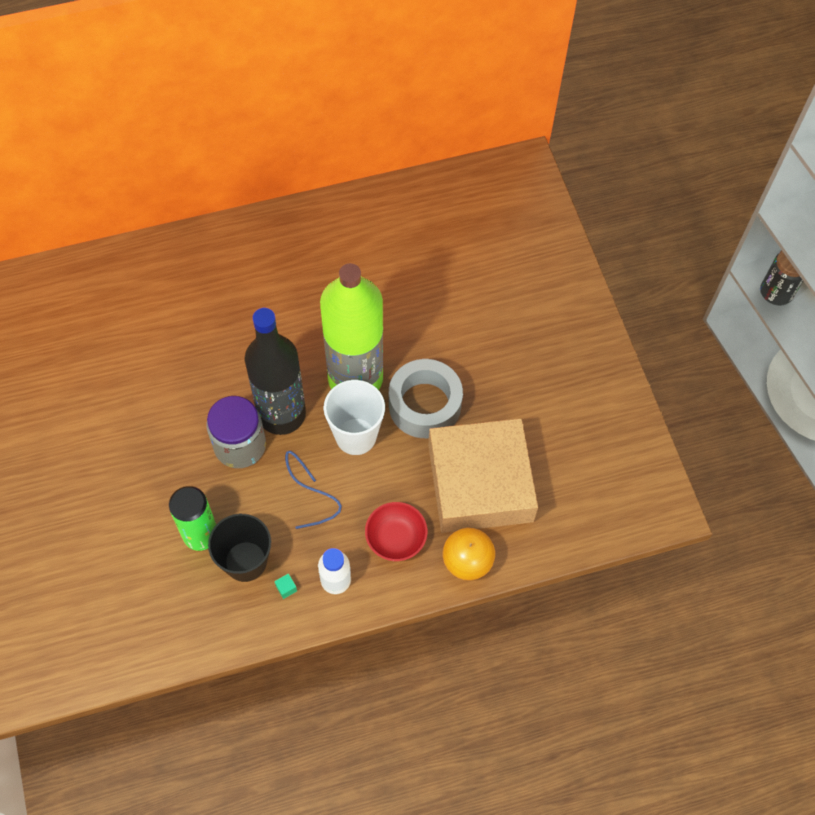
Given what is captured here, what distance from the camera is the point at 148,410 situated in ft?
6.198

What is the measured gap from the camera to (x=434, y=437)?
5.926 ft

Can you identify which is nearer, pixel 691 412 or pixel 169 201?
pixel 169 201

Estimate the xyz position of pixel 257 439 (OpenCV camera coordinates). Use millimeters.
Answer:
(-222, 48, 1796)

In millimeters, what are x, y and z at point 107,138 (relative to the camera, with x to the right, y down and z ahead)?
(-448, -403, 1812)

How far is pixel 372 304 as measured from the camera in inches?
66.35

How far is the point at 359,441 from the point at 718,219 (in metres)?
1.399

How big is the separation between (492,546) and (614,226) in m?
1.291

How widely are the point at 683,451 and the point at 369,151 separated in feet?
3.287

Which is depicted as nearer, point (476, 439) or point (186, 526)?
point (186, 526)

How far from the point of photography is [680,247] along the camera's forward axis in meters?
2.798

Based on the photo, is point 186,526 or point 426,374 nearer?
point 186,526

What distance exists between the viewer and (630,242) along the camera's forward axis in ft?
9.192

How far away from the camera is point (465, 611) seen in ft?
7.942

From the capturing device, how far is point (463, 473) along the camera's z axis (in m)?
1.782

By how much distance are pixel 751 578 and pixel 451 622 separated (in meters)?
0.619

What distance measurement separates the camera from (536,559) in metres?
1.794
